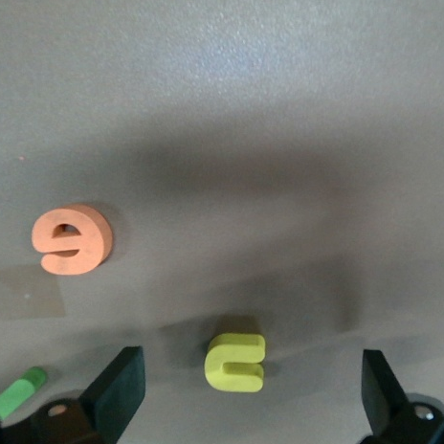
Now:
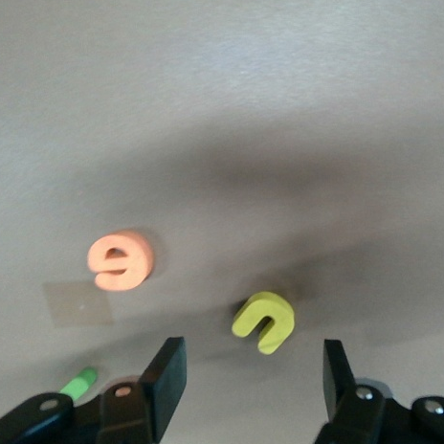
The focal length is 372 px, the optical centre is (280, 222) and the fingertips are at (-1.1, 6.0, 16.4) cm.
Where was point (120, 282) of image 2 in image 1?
[71, 265]
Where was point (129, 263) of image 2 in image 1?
[82, 243]
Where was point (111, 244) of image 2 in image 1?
[60, 220]
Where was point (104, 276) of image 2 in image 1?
[53, 257]
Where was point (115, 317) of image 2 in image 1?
[67, 307]
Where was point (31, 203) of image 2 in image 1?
out of view
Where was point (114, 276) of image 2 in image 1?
[64, 257]
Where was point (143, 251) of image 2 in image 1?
[98, 228]
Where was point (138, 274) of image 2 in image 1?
[93, 255]
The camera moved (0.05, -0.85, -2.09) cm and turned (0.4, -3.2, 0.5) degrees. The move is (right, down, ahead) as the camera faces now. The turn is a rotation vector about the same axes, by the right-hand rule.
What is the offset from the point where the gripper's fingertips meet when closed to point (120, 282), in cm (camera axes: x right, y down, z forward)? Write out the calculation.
Same point in image 1: (71, 265)
Lens distortion: small
Corrected for the turn = (71, 265) rotated by (-0.4, 3.2, -0.5) degrees = (98, 268)
Parallax in x = 98 - 120 = -22 px
Pixels from centre = 98 - 280 = -182 px
Depth = (focal length * move right - pixels from centre * move ahead) / parallax = (372 * 0.05 - (-182) * (-2.09)) / (-22) = (18.6 - 380.38) / (-22) = -361.78 / (-22) = 16.4 cm
Right of the camera ~ -7.2 cm
Down from the camera ~ 2.7 cm
From the fingertips = (right, down, depth) - fingertips = (-7.2, 2.7, 16.4) - (-1.1, 6.0, 16.4) = (-6.1, -3.3, 0.0) cm
Between the fingers? no
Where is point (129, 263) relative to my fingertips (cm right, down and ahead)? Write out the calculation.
Same point in image 1: (82, 243)
Lens distortion: small
Corrected for the turn = (82, 243) rotated by (-0.4, 3.2, -0.5) degrees = (108, 247)
Parallax in x = 108 - 129 = -21 px
Pixels from centre = 108 - 280 = -172 px
Depth = (focal length * move right - pixels from centre * move ahead) / parallax = (372 * 0.05 - (-172) * (-2.09)) / (-21) = (18.6 - 359.48) / (-21) = -340.88 / (-21) = 16.2 cm
Right of the camera = (x - centre x) * depth / focal length = (129 - 280) * 16.2 / 372 = -6.6 cm
Down from the camera = (y - centre y) * depth / focal length = (263 - 222) * 16.2 / 372 = 1.8 cm
From the fingertips = (right, down, depth) - fingertips = (-6.6, 1.8, 16.2) - (-1.1, 6.0, 16.4) = (-5.5, -4.2, -0.2) cm
Between the fingers? no
